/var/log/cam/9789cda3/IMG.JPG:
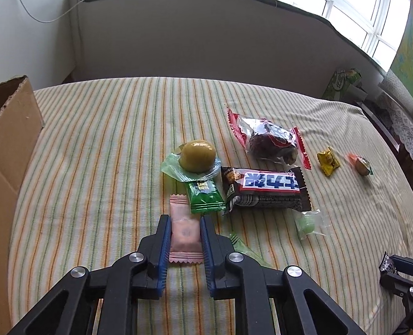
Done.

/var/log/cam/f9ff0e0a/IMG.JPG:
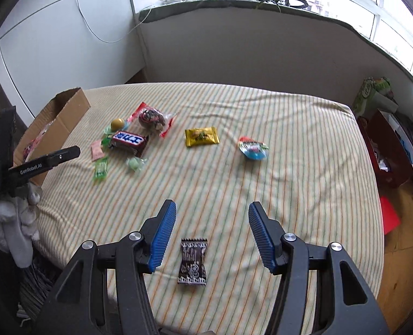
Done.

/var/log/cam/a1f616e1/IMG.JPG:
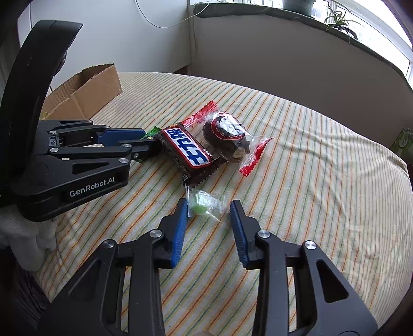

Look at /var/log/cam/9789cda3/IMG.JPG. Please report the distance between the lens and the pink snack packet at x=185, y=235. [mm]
116 mm.
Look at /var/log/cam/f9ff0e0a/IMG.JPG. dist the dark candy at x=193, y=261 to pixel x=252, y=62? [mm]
730 mm.
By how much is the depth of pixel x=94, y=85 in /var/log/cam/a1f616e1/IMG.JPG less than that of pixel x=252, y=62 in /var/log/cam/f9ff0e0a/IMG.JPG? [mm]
403 mm.
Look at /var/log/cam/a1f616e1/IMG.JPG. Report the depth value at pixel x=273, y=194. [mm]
130 mm.
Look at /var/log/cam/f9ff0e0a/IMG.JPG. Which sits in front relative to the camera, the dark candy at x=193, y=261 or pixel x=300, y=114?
The dark candy at x=193, y=261.
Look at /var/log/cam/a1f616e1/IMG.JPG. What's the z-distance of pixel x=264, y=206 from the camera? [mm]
124 mm.
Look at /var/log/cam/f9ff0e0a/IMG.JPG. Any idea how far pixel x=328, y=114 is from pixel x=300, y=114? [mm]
72 mm.
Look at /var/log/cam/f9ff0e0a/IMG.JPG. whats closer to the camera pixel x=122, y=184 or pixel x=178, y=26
Pixel x=122, y=184.
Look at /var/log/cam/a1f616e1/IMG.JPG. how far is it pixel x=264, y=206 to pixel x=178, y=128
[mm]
106 mm.
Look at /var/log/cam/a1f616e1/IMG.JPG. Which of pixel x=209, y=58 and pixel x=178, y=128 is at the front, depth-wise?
Pixel x=178, y=128.
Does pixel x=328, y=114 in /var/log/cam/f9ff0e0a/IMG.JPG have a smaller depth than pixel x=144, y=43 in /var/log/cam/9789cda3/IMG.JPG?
Yes.
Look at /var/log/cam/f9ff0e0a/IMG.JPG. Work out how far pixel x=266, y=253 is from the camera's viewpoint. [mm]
74 mm.
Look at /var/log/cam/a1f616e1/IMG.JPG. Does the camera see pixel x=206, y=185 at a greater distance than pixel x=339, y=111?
No.
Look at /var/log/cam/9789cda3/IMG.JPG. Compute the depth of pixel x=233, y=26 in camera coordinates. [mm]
518 mm.
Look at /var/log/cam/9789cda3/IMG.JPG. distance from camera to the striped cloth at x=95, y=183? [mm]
129 mm.
